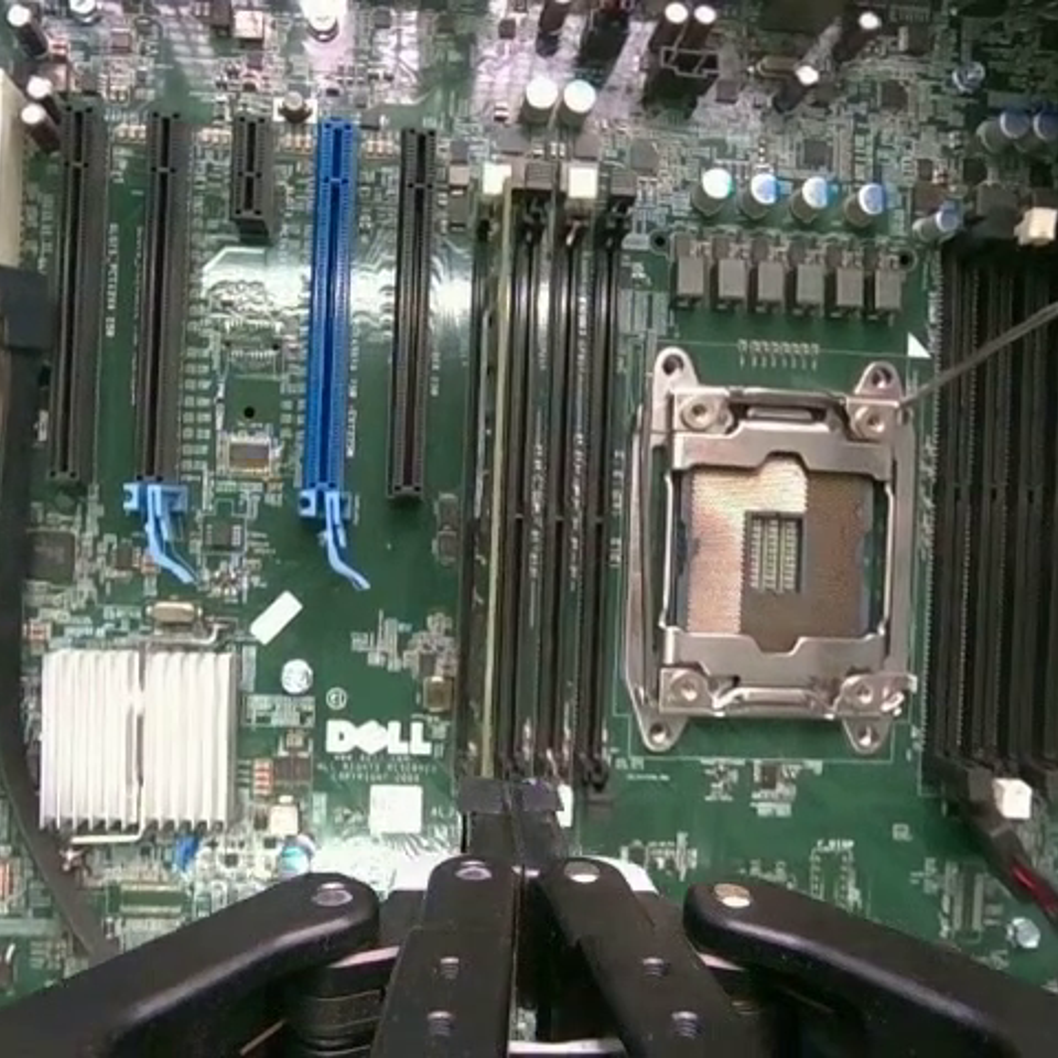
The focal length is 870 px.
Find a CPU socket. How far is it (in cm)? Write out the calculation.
Pixel: (770, 538)
Edges: (770, 716), (774, 390)
Size in pixels = √((774 - 770)² + (716 - 390)²) = 326 px
Physical size ≈ 8.4 cm
Distance = focal length × physical size / size in pixels = 870 × 8.4 / 326 = 22.4 cm
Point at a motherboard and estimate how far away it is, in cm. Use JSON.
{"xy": [474, 435], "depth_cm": 22.0}
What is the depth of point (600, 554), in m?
0.221
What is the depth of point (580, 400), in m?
0.221
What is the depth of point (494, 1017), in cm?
7.6
